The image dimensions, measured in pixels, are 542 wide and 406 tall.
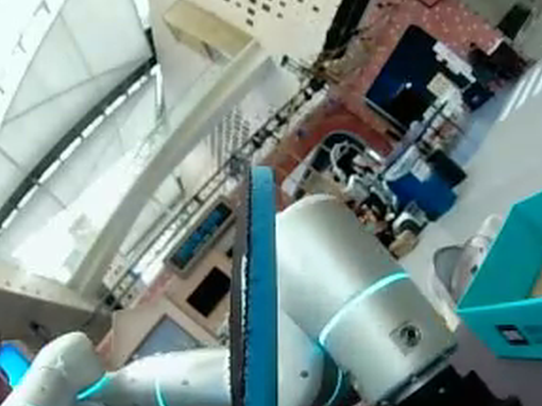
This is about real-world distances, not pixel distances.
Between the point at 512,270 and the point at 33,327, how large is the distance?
7842 millimetres

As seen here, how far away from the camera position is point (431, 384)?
0.26m

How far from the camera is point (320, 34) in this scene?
725.1 centimetres

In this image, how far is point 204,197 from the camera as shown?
8232 mm

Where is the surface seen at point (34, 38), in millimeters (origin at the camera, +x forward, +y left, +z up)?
(5459, 3815, 3041)

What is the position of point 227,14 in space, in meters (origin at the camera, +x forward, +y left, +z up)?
(7.936, 0.891, 4.173)

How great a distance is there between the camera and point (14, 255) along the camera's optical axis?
264.71 inches

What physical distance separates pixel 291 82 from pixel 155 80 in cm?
300.1

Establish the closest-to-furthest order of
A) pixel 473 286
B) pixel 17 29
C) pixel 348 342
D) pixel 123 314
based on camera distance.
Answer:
pixel 348 342, pixel 473 286, pixel 17 29, pixel 123 314

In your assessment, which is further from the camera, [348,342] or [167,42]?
[167,42]

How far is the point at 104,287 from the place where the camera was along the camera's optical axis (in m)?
7.95

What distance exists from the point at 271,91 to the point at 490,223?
6930 mm

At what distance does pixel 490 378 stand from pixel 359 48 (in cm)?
693.1

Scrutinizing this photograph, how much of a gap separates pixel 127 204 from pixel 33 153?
88.71 inches

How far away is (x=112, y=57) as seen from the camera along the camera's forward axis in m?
7.29

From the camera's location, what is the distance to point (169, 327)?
731.0cm

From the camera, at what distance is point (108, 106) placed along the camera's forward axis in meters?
7.66

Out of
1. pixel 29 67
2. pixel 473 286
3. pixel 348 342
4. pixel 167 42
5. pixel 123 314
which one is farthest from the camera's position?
pixel 167 42

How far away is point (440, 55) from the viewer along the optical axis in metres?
5.94

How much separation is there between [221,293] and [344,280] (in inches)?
295.61

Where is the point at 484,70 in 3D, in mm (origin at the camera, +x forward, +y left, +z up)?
(5559, -3354, 2345)

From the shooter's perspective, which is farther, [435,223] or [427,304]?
[435,223]
